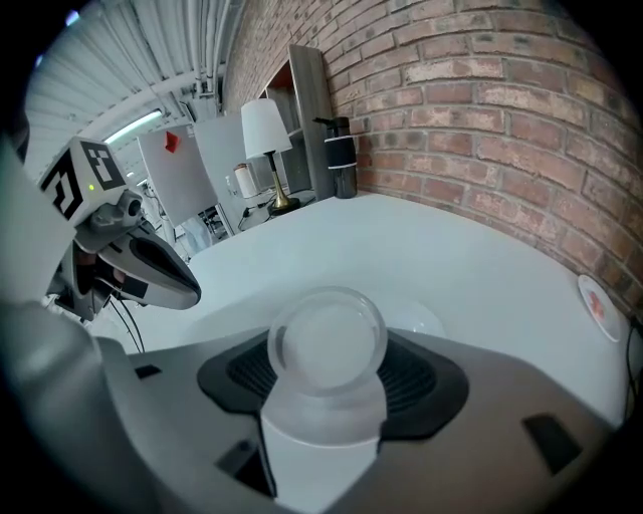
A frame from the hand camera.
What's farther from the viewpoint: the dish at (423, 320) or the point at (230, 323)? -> The point at (230, 323)
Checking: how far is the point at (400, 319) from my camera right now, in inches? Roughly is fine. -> ~5 in
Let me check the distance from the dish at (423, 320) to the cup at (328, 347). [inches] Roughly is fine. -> ~5 in
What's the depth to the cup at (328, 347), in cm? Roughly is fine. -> ~7 cm
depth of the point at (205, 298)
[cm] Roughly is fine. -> ~21 cm
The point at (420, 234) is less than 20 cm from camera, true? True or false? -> False
